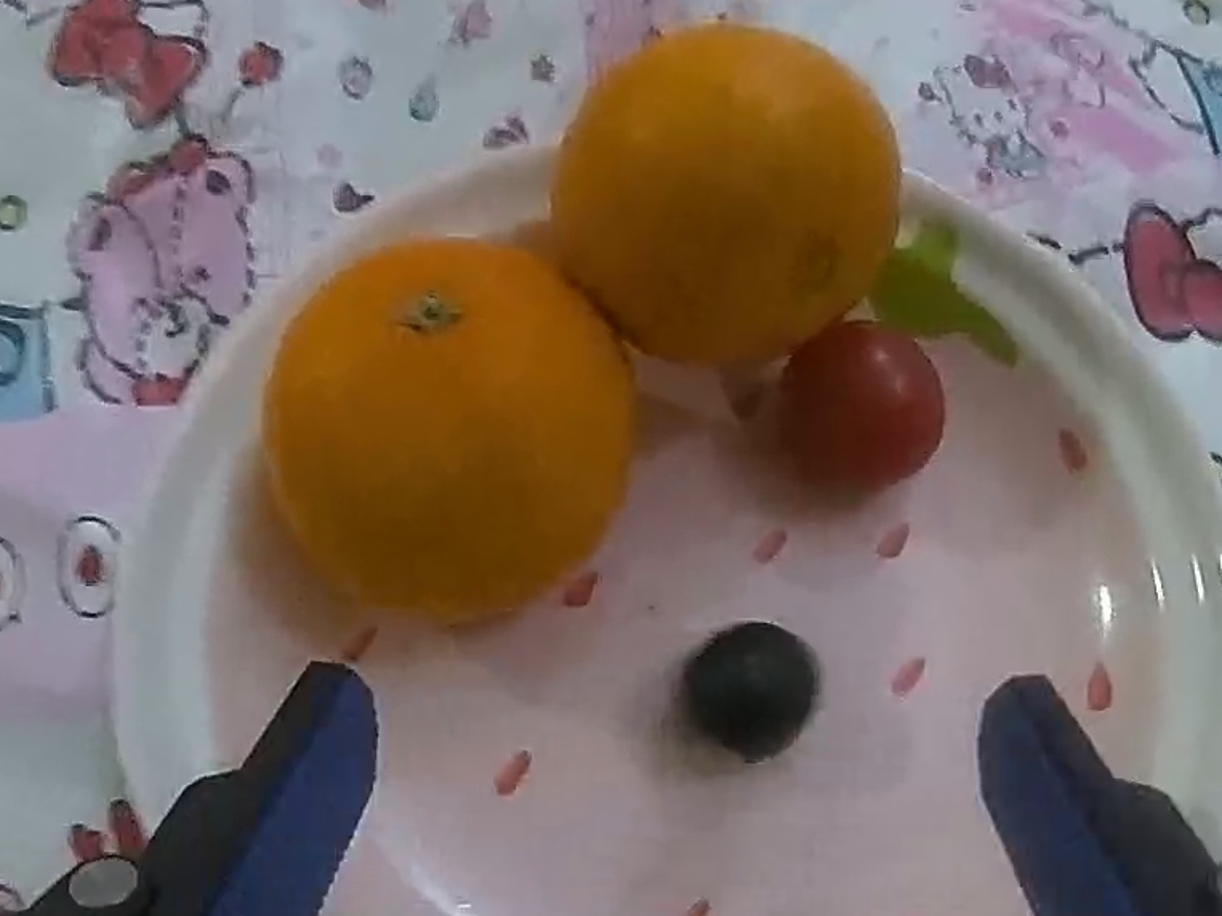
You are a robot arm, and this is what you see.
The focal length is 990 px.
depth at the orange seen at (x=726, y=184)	15 cm.
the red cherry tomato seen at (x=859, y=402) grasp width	3 cm.
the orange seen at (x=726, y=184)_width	6 cm.
